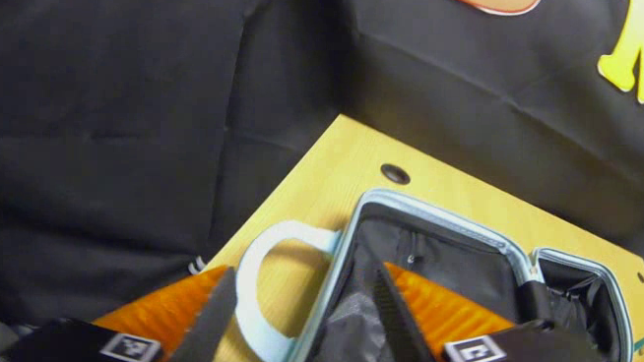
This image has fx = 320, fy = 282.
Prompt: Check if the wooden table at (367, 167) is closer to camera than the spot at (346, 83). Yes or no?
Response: Yes.

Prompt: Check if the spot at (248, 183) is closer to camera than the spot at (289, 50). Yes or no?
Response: No.

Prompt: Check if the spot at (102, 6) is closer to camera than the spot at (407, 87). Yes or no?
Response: Yes.

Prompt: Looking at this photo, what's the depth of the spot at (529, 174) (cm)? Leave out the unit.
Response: 55.4

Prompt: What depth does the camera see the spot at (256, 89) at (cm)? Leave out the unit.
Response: 60.7

